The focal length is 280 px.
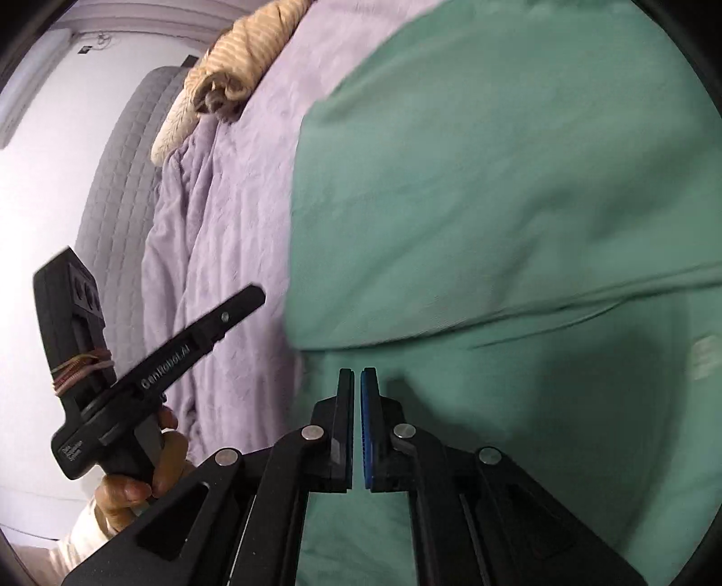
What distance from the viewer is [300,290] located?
7.59 inches

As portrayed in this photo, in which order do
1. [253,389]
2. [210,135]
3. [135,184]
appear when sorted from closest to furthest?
[253,389] < [210,135] < [135,184]

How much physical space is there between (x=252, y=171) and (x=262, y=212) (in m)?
0.113

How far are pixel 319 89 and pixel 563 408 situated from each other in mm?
325

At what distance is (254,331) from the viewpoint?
28.3cm

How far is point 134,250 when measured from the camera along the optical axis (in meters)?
0.852

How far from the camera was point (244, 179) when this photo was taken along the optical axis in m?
0.380

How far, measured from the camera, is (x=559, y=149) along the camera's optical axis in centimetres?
8.0

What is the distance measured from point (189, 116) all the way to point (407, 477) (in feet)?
3.528

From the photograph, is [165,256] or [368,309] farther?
[165,256]

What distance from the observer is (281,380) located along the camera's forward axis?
0.766ft

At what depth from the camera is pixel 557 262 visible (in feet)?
0.278

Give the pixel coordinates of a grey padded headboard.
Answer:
(117, 180)

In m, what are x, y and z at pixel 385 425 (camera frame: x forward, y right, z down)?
(0.091, 0.011, 0.041)

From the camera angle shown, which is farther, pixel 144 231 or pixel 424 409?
pixel 144 231

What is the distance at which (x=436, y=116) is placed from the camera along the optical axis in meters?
0.125

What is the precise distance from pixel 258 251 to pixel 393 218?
0.203 metres

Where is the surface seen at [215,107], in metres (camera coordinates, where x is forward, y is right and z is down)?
(0.493, -0.342, -0.493)
